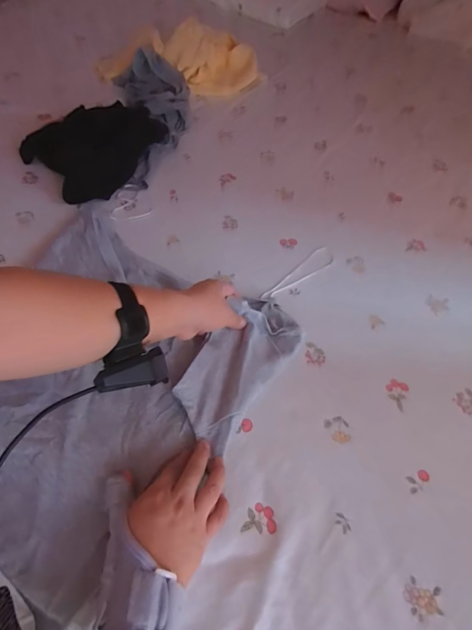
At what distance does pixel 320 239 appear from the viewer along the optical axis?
25.95 inches

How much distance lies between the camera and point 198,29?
84.2 cm

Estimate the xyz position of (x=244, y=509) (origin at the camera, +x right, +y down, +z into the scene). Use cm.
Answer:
(0.6, 21.0, 39.3)

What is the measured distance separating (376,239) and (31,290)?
22.14 inches

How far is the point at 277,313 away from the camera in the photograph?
546 mm

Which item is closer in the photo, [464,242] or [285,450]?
[285,450]

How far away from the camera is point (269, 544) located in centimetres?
37.5

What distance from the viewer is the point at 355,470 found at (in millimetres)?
434

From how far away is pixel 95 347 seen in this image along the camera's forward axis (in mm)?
341

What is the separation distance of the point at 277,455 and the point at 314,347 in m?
0.162

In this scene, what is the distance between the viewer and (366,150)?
816 mm

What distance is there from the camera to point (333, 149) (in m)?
0.813

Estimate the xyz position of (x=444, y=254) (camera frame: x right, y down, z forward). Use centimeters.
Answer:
(33.3, -9.6, 67.6)

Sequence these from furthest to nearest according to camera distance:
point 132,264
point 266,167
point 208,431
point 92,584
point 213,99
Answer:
point 213,99 → point 266,167 → point 132,264 → point 208,431 → point 92,584

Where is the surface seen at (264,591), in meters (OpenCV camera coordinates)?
(0.024, 0.265, 0.350)

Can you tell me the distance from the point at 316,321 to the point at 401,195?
34.2 cm

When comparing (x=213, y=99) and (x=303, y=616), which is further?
(x=213, y=99)

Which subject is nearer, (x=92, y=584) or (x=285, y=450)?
(x=92, y=584)

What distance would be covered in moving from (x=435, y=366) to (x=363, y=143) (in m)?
0.510

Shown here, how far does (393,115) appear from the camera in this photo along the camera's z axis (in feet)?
3.030

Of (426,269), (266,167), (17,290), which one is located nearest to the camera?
(17,290)

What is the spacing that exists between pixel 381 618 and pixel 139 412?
0.308 metres

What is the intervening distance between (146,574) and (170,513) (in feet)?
0.172
